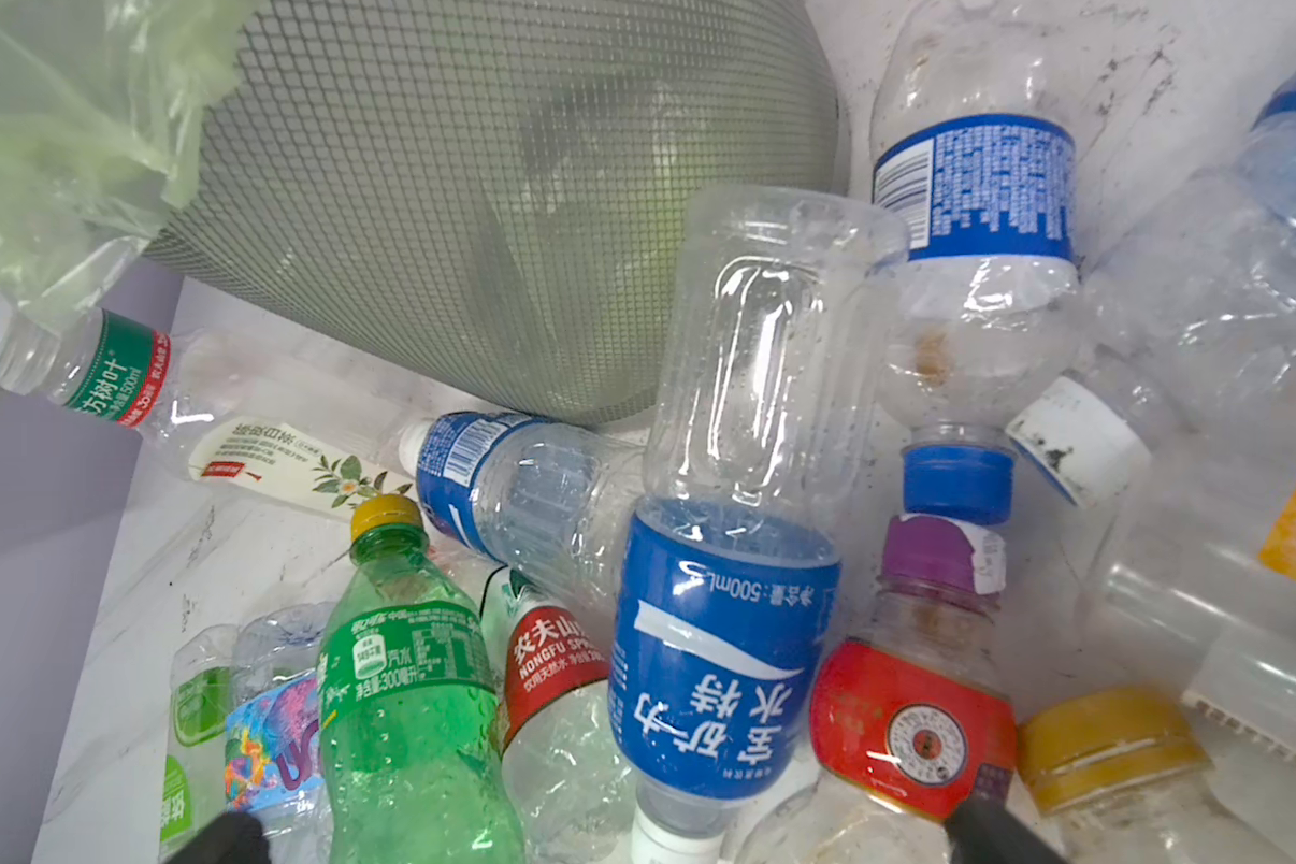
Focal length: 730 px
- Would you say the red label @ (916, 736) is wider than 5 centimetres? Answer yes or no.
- no
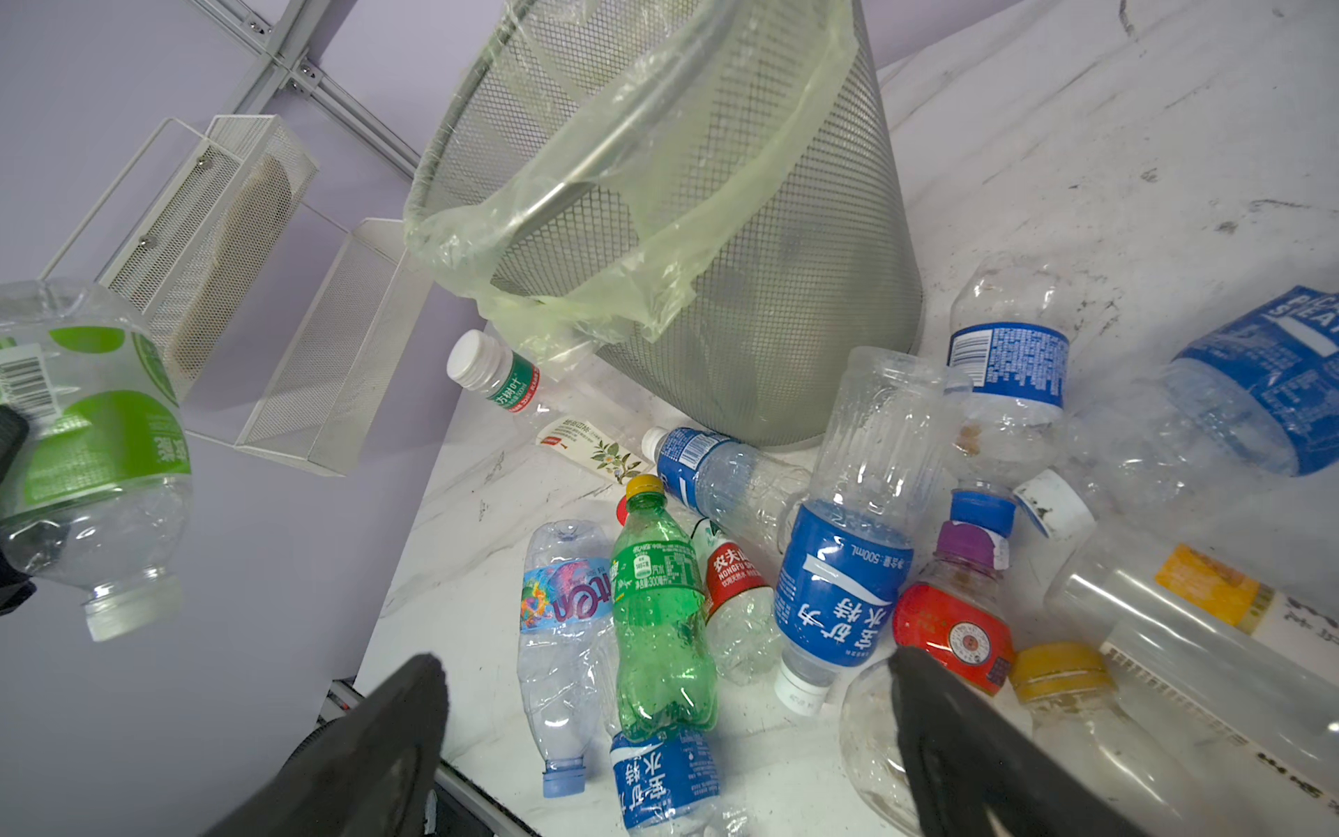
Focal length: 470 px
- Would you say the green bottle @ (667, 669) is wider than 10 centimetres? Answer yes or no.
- no
